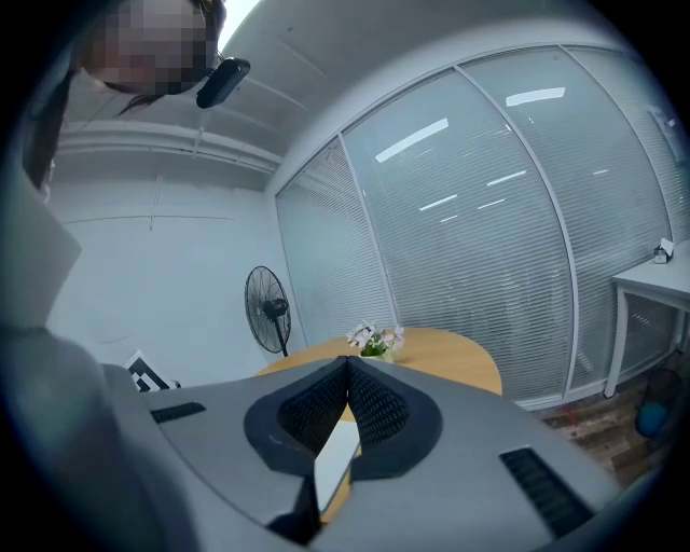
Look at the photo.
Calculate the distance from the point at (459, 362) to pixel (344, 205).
121 cm.
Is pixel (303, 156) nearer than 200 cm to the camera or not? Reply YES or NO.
YES.
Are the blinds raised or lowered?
The blinds are lowered behind the glass.
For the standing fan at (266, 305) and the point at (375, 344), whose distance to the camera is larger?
The standing fan.
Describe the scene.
A wide fisheye view shows a grey gripper in front of a wooden table with pale flowers on it. Behind it are a black fan, a white wall and tall glass panels with blinds. A person with a blurred face is partly visible at the upper left.
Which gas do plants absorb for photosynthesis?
Carbon dioxide
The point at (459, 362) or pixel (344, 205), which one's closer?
The point at (459, 362).
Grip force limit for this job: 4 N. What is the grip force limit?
4 N
